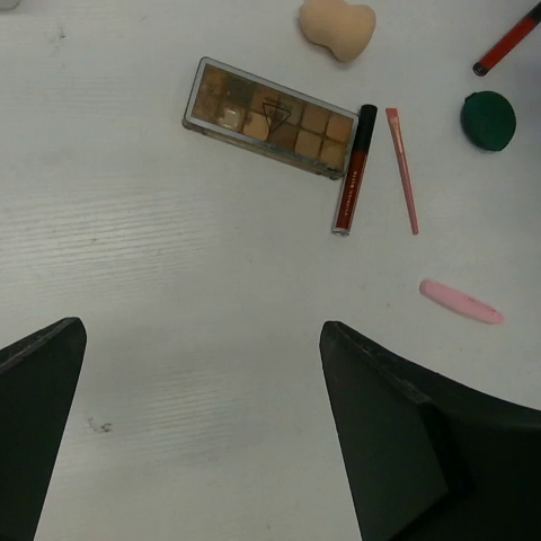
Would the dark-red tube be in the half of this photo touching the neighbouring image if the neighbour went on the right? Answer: Yes.
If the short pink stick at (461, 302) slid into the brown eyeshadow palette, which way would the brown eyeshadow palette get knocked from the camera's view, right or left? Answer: Left.
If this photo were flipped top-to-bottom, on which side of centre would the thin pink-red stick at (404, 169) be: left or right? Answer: Right.
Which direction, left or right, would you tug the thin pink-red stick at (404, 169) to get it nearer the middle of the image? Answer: Left.
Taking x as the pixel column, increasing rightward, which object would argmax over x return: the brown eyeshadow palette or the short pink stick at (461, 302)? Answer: The short pink stick.
